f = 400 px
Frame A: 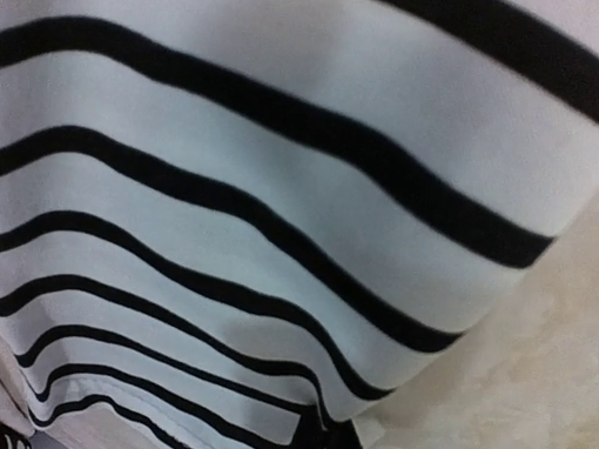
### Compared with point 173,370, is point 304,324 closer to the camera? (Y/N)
Y.

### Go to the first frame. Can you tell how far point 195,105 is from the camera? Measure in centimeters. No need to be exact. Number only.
5

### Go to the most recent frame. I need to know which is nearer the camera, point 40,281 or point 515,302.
point 515,302

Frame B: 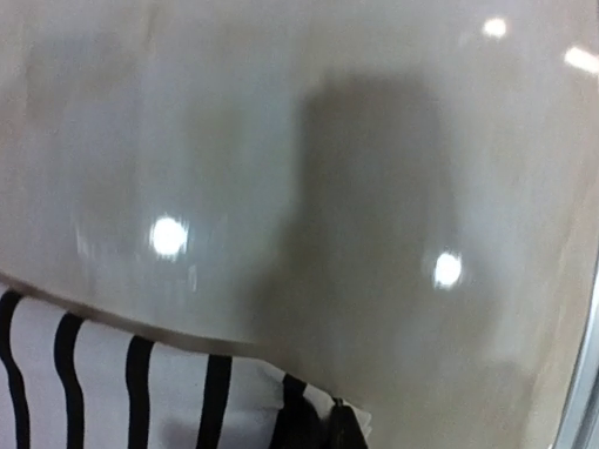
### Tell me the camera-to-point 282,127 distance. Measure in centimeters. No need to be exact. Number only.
9

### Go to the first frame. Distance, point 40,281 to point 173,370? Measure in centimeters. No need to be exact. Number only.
4

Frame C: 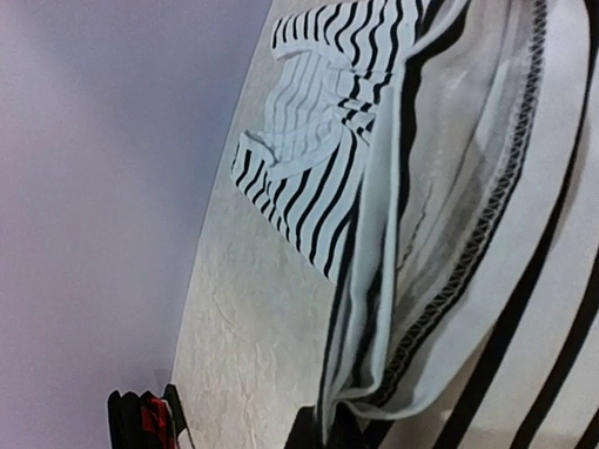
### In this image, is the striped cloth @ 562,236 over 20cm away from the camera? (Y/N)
N.

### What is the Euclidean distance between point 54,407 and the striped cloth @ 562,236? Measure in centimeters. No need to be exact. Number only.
68

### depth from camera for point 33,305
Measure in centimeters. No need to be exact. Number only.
45

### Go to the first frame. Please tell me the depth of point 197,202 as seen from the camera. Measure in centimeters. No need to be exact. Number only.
6

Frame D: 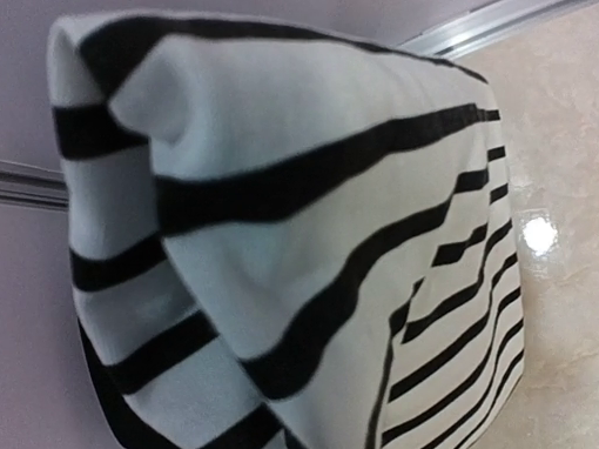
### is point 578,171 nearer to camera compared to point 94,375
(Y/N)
Y.

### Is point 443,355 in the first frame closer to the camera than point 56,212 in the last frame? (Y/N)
Y.

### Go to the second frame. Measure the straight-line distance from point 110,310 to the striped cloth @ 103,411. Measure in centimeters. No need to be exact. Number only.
3

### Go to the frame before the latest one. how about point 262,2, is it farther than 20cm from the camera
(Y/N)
Y.

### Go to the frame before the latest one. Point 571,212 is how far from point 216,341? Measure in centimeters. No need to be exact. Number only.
36

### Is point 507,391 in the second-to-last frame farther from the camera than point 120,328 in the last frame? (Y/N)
Y.

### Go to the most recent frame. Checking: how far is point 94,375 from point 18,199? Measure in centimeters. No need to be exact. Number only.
19

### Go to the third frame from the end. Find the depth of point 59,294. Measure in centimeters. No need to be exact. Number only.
9

